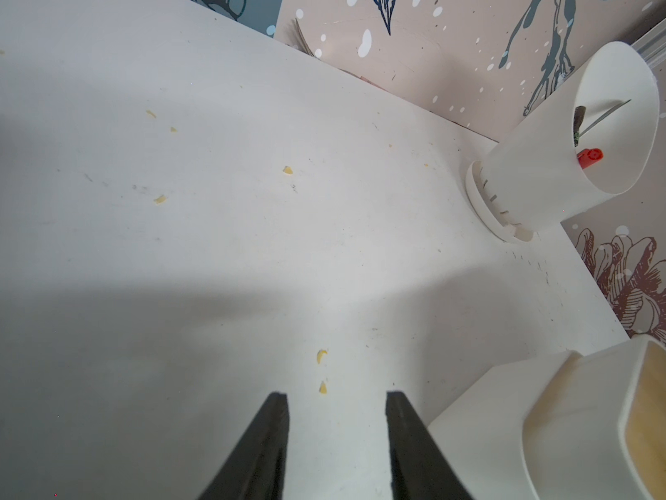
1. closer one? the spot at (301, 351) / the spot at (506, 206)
The spot at (301, 351).
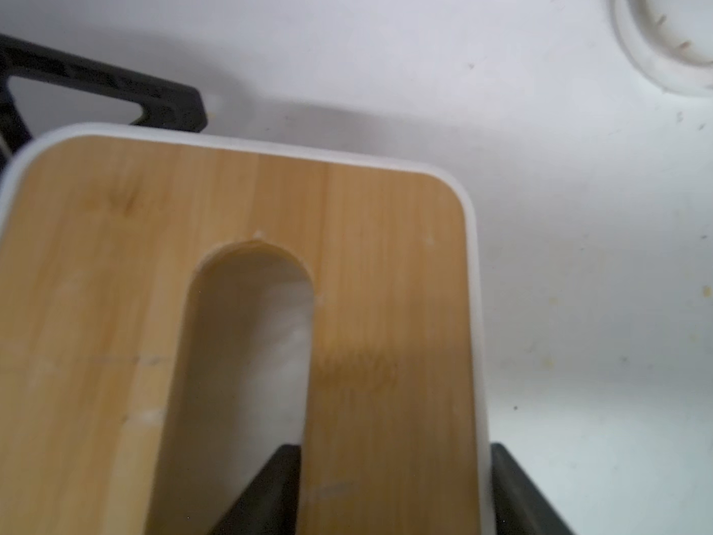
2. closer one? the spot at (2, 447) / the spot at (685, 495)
The spot at (2, 447).
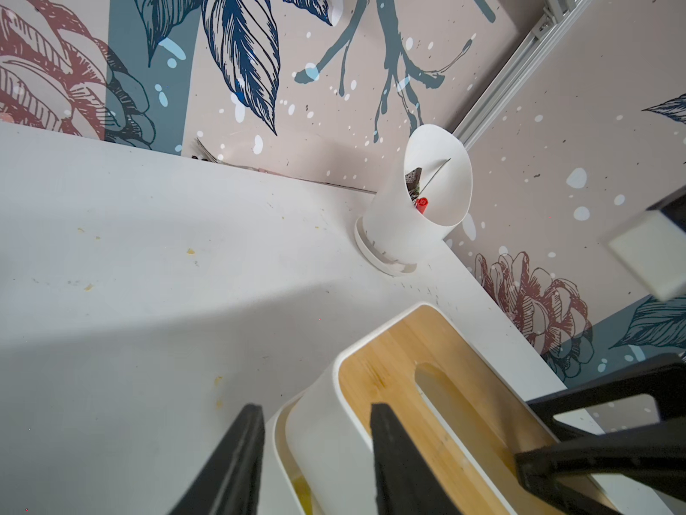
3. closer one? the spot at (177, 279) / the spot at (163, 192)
The spot at (177, 279).
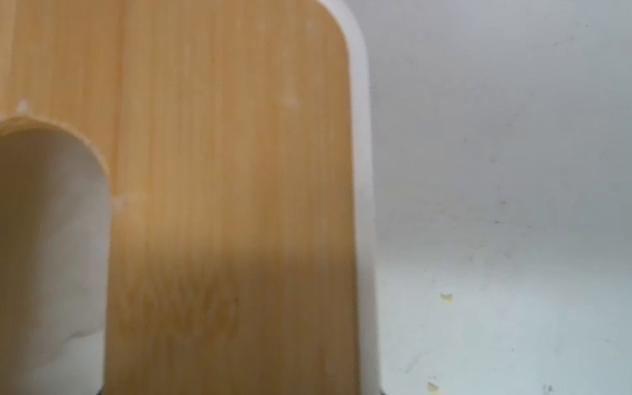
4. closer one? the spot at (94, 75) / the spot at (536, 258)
The spot at (94, 75).
